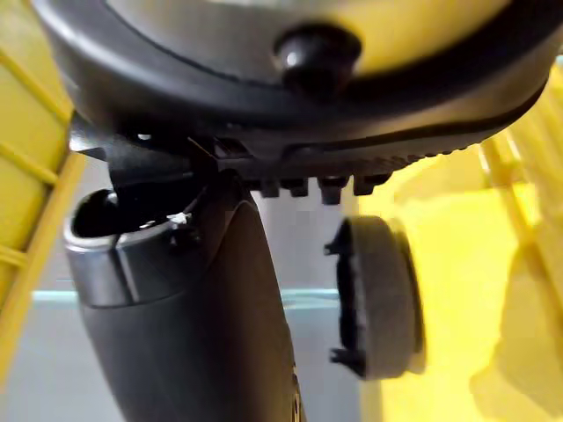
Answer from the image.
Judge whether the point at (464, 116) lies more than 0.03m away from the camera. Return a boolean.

True

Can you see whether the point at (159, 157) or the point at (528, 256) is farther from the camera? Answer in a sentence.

Of the point at (159, 157) and the point at (528, 256), the one sitting further away is the point at (528, 256).

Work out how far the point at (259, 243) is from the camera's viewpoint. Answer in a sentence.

From the lens, the point at (259, 243) is about 0.085m away.

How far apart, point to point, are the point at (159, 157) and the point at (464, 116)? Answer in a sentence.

A string stretched from the point at (159, 157) to the point at (464, 116) would measure 0.072m.

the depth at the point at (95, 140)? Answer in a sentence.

From the look of it, the point at (95, 140) is 0.064m from the camera.

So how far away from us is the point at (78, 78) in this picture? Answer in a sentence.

Relative to the camera, the point at (78, 78) sits at a depth of 0.056m.

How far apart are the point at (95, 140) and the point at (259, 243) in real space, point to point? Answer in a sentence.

The distance from the point at (95, 140) to the point at (259, 243) is 0.051m.

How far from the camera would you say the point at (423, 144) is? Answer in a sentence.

From the viewpoint of this photo, the point at (423, 144) is 0.070m away.

